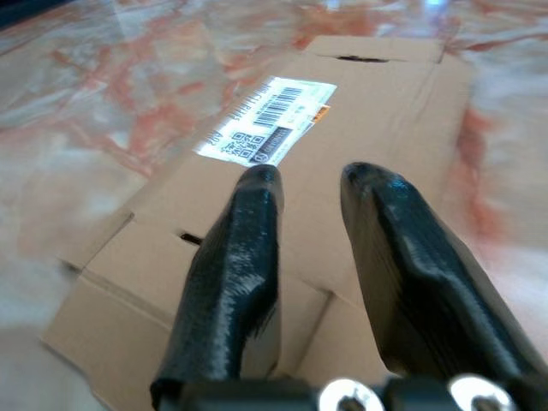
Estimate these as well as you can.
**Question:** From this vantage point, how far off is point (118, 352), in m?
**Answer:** 0.117m.

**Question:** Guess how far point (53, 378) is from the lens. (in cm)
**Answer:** 12.2cm.

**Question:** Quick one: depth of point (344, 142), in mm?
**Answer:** 187mm.

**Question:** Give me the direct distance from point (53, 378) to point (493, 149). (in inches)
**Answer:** 8.9in.

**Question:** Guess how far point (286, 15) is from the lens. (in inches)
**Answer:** 17.8in.

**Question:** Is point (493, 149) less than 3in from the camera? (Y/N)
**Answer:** N.

